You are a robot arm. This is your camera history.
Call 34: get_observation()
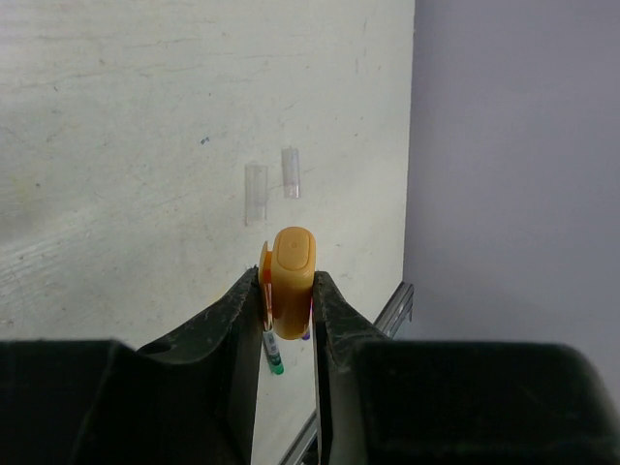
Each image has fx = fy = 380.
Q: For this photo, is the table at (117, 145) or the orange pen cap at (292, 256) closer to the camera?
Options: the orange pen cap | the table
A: the orange pen cap
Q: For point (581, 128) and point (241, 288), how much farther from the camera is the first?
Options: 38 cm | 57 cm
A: 38 cm
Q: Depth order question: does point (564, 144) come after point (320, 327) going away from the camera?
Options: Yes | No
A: Yes
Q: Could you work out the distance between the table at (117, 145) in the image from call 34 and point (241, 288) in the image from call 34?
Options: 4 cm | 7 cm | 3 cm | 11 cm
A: 11 cm
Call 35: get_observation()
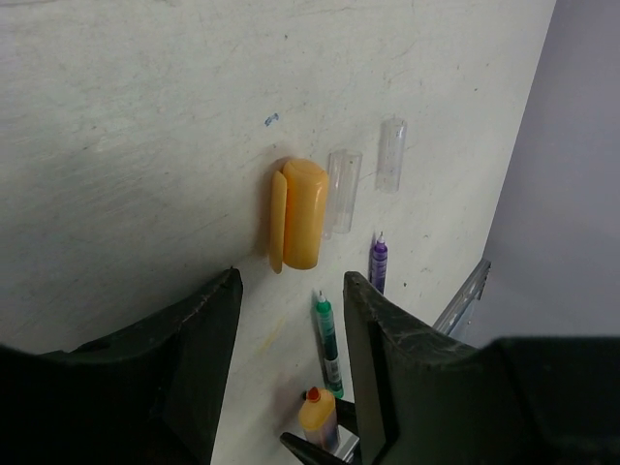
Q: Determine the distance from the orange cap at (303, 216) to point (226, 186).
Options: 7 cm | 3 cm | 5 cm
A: 3 cm
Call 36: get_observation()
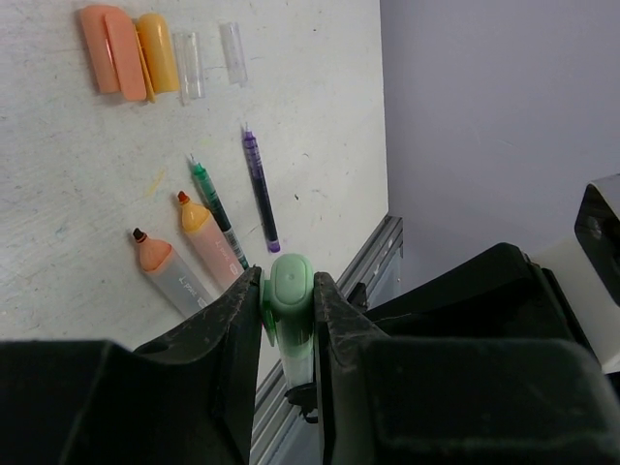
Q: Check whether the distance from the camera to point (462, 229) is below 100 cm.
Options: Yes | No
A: Yes
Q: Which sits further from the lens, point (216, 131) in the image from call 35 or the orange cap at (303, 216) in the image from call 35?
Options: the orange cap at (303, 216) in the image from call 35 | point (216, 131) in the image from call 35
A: the orange cap at (303, 216) in the image from call 35
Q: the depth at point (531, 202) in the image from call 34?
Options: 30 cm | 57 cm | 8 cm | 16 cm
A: 57 cm
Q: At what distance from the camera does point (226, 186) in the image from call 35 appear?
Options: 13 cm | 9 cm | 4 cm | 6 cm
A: 13 cm
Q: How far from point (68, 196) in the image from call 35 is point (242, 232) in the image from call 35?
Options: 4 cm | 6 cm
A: 6 cm
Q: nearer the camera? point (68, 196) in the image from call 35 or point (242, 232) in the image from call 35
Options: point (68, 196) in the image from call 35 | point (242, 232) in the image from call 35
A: point (68, 196) in the image from call 35
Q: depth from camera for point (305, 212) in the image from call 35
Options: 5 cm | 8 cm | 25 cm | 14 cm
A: 14 cm
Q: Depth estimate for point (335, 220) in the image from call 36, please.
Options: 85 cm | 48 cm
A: 48 cm
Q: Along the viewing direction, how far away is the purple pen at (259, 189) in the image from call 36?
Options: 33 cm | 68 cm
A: 33 cm
